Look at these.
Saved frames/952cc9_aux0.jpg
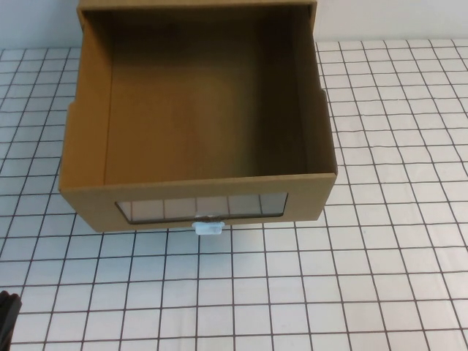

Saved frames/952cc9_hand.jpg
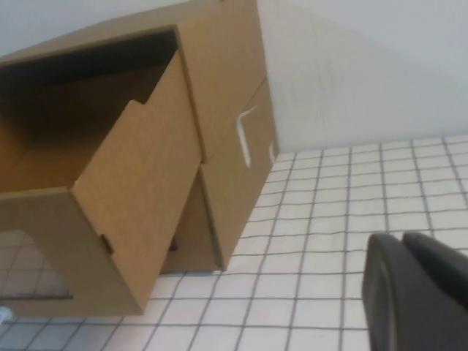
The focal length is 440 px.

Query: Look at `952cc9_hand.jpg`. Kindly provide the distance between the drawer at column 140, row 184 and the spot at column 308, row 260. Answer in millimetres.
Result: 257 millimetres.
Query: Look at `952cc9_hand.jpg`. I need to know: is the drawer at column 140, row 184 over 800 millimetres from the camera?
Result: Nope.
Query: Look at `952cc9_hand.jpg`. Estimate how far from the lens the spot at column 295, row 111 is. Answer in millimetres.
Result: 783 millimetres.
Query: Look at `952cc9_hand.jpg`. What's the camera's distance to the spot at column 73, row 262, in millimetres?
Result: 308 millimetres.
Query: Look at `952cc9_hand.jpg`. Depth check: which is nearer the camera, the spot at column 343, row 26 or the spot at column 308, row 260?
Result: The spot at column 308, row 260.
